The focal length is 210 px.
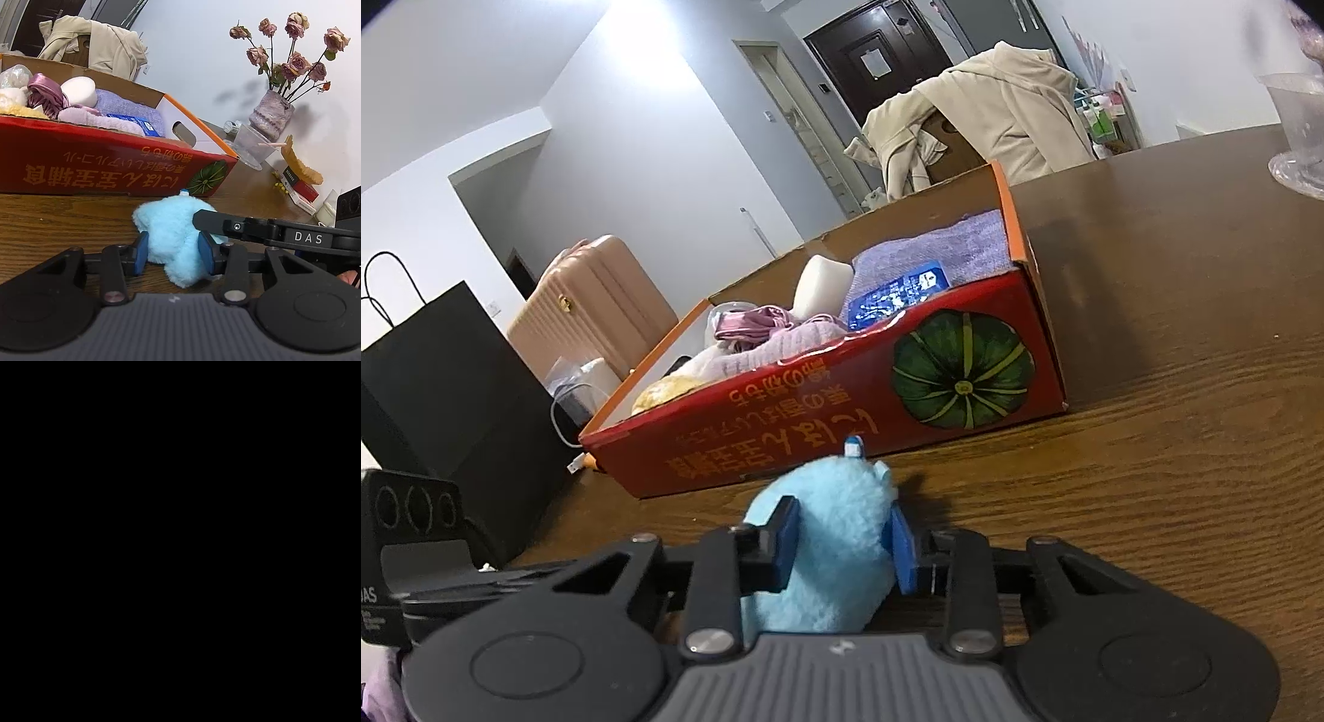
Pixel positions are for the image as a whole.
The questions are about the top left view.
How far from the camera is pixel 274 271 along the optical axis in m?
0.07

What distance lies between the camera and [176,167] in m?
0.21

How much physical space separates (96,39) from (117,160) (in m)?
0.95

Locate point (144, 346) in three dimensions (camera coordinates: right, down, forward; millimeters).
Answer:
(-9, 40, 38)

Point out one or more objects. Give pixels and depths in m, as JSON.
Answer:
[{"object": "box", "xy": [92, 155], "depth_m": 0.147}]

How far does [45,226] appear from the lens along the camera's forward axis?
0.423ft

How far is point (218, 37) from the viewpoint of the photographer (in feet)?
3.33

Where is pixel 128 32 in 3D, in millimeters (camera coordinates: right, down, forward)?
(-257, -743, 825)

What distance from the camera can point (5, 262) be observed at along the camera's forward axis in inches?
3.50

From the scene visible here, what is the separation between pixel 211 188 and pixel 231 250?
0.597 ft

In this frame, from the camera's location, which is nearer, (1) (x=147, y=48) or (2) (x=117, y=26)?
(1) (x=147, y=48)

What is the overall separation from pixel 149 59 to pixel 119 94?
63.61 inches

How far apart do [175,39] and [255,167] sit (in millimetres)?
1338

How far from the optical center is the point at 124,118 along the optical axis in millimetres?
285

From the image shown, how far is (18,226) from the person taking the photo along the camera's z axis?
0.373ft

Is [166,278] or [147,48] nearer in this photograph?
[166,278]

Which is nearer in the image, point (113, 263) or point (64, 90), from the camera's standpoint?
point (113, 263)

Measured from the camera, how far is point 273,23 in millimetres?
730
